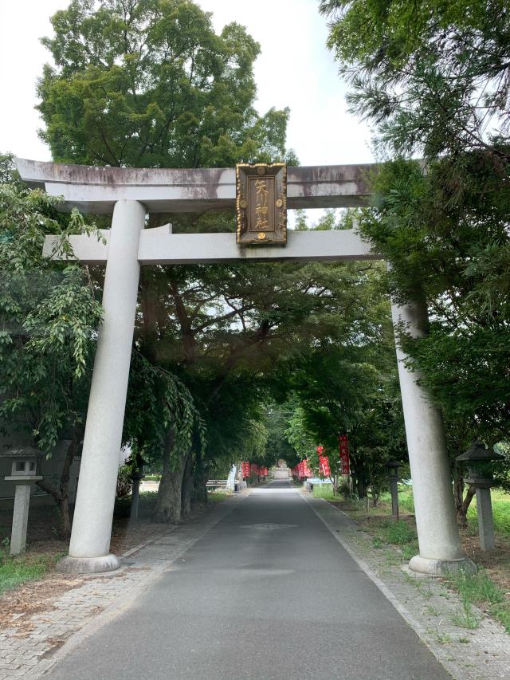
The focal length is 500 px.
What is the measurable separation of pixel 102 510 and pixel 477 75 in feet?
24.1

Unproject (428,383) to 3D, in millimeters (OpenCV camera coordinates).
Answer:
(2309, 584, 6719)

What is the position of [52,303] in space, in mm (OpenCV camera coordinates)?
(-3013, -547, 7520)

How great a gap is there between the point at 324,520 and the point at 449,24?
12.7 meters

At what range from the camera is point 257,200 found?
8633 mm

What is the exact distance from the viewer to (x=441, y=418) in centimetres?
775

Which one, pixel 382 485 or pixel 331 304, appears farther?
pixel 382 485

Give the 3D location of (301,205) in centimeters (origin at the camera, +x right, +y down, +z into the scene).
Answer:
(85, -245, 918)

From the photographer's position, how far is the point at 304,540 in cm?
1069

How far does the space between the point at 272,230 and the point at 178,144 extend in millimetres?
6100

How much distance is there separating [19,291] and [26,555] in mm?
4360

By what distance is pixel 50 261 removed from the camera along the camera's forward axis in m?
8.45

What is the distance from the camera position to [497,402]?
21.1 ft

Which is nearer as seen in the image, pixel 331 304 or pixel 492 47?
pixel 492 47

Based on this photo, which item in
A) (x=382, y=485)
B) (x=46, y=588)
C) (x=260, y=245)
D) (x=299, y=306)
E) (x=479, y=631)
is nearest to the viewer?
(x=479, y=631)

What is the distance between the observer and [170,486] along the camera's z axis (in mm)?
13898

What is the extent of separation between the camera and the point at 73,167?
8.70 metres

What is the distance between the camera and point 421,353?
21.9ft

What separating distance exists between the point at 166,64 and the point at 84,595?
1184 centimetres

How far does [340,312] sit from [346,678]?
32.6 feet

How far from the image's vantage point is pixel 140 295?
492 inches

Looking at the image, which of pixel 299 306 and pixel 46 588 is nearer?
pixel 46 588

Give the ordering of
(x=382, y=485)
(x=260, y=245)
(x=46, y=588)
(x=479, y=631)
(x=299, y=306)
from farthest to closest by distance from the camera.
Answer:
(x=382, y=485) > (x=299, y=306) > (x=260, y=245) > (x=46, y=588) > (x=479, y=631)
